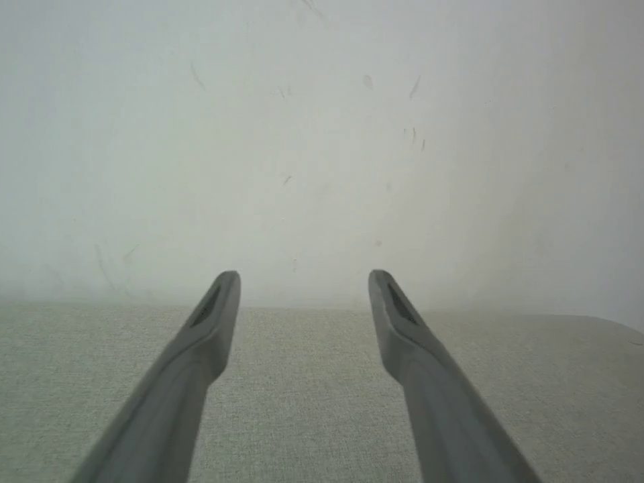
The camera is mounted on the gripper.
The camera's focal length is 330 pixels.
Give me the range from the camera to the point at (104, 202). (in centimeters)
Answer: About 41.3 centimeters.
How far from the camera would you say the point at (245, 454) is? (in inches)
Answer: About 8.1 inches.
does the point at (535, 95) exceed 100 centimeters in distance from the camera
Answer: No.
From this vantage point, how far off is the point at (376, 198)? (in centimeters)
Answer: About 48.5 centimeters.
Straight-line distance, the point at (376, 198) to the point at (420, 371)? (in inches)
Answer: About 16.8 inches.
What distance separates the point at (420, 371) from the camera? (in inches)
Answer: About 2.8 inches.
